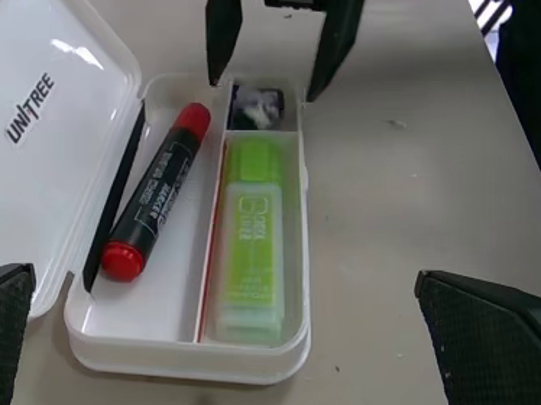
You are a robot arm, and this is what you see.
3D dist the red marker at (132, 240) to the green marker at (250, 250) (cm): 5
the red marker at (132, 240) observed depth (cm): 22
